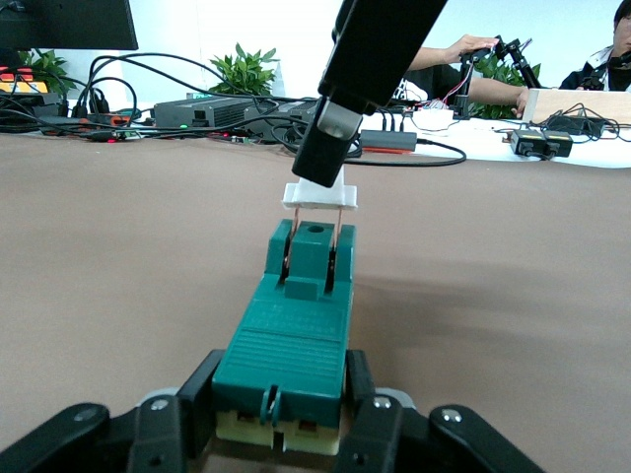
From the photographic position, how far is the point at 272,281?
180mm

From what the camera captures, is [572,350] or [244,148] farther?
[244,148]

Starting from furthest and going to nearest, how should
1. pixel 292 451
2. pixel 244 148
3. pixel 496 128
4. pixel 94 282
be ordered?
pixel 496 128 → pixel 244 148 → pixel 94 282 → pixel 292 451

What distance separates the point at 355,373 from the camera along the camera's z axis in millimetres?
135

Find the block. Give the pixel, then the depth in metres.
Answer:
[291, 334], 0.148 metres

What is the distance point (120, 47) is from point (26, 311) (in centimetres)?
72.3

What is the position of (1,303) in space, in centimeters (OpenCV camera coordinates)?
(-17.8, 3.5, 21.3)

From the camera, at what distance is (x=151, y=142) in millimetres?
635

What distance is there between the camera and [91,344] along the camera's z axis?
184 mm

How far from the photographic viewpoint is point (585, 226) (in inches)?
13.67

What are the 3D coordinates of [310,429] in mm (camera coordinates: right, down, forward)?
(-3, 65, 131)

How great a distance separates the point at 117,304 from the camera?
21.6 cm

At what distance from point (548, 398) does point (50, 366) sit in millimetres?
220

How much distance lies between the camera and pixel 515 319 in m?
0.213

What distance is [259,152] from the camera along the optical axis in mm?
588

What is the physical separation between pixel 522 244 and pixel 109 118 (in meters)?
0.763

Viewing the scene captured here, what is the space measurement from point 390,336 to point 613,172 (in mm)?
524

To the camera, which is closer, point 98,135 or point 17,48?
point 98,135
